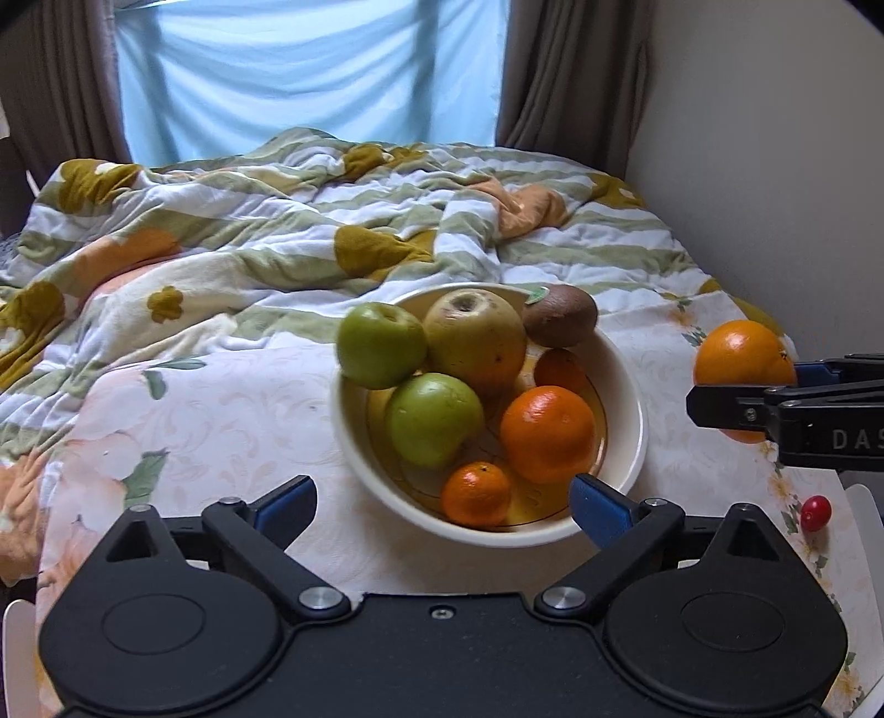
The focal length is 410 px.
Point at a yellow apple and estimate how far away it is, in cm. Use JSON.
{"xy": [474, 343], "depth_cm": 22.6}
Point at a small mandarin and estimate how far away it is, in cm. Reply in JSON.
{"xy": [474, 492], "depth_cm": 19.1}
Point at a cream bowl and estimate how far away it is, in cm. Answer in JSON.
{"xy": [627, 386], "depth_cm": 25.0}
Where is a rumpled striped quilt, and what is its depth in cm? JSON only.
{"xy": [275, 232], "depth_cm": 64.0}
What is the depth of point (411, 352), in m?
0.217
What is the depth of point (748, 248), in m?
0.711
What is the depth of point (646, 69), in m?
0.826
